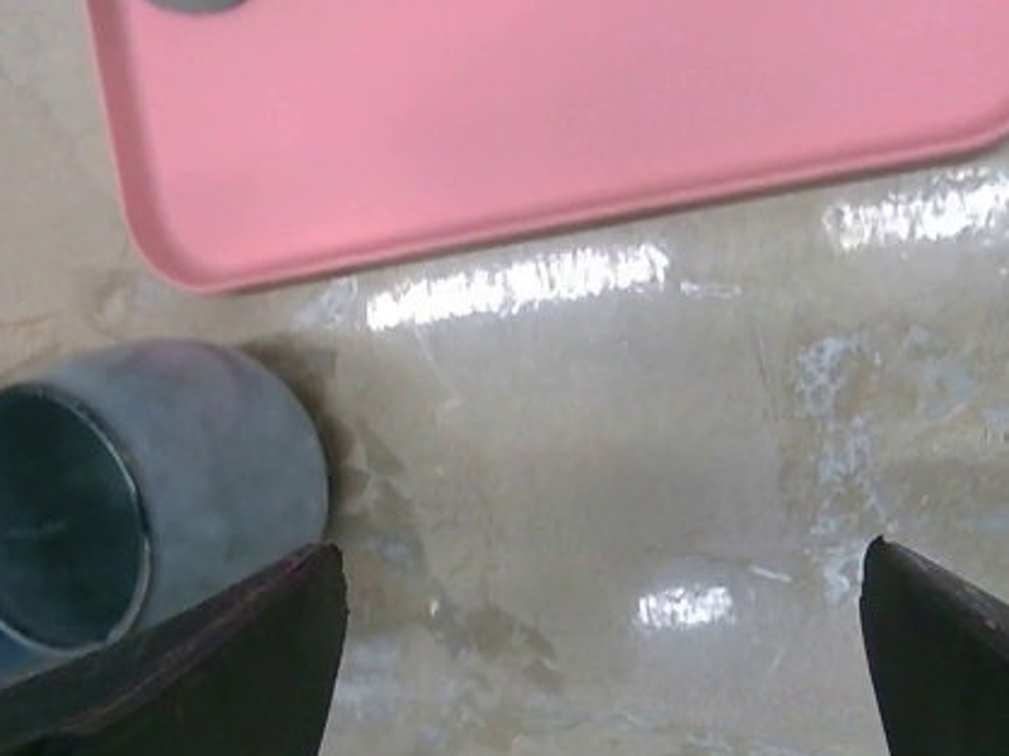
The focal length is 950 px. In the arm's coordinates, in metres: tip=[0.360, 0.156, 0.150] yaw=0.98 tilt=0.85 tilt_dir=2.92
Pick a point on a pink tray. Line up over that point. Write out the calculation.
Pink tray: at (488, 49)
Where the gripper would land: (783, 469)
Gap right in the picture ≈ -0.087 m
Gap up in the picture ≈ 0.123 m
Picture right, in the arm's axes = (cos(yaw), sin(yaw)) = (cos(0.98), sin(0.98)) = (0.557, 0.830)
Picture up, in the arm's axes = (-sin(yaw), cos(yaw)) = (-0.830, 0.557)
Move = gap right × picture right + gap up × picture up = -0.087 × (0.557, 0.830) + 0.123 × (-0.830, 0.557) = (-0.151, -0.004) m
Target = tip + move = (0.360, 0.156) + (-0.151, -0.004) = (0.209, 0.152) m
Length of the move = √((-0.151)² + (-0.004)²) = 0.151 m
Lined up before moving (within 0.02 m)? 0.151 ≥ 0.02, so no
